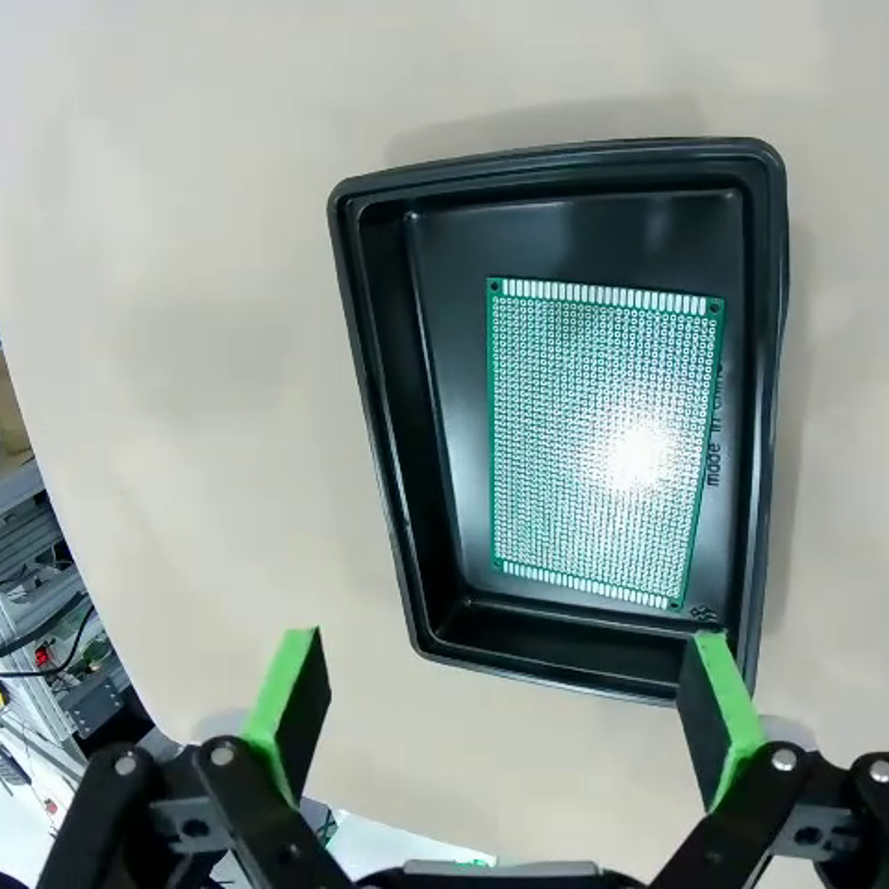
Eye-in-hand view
For a two-finger grasp, how wide is the pale green BCB at column 606, row 439 (inches)?
=> That'd be about 3.2 inches.
